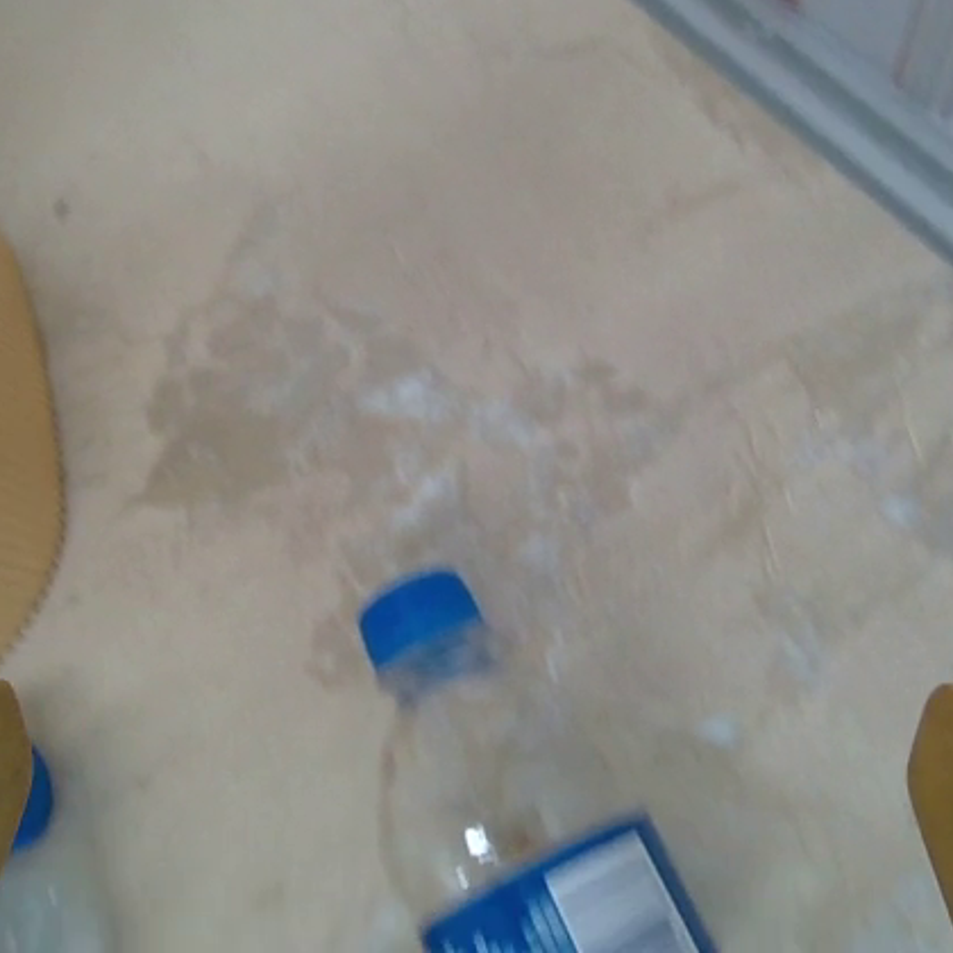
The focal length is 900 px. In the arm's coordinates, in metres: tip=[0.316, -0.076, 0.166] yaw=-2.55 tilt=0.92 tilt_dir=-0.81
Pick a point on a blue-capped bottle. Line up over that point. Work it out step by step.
Blue-capped bottle: at (502, 793)
Going straight down, the gripper lands at: (599, 778)
Error right in the picture ≈ -0.025 m
Error up in the picture ≈ -0.004 m
Picture right, in the arm's axes = (cos(yaw), sin(yaw)) = (cos(-2.55), sin(-2.55)) = (-0.830, -0.558)
Picture up, in the arm's axes = (-sin(yaw), cos(yaw)) = (0.558, -0.830)
Move = error right * picture right + error up * picture up = -0.025 * (-0.830, -0.558) + (-0.004) * (0.558, -0.830) = (0.019, 0.017) m
Goal = tip + move = (0.316, -0.076) + (0.019, 0.017) = (0.335, -0.059) m
Distance to move = sqrt(0.019^2 + 0.017^2) = 0.025 m
Lined up before moving (within 0.02 m)? 0.025 >= 0.02, so no
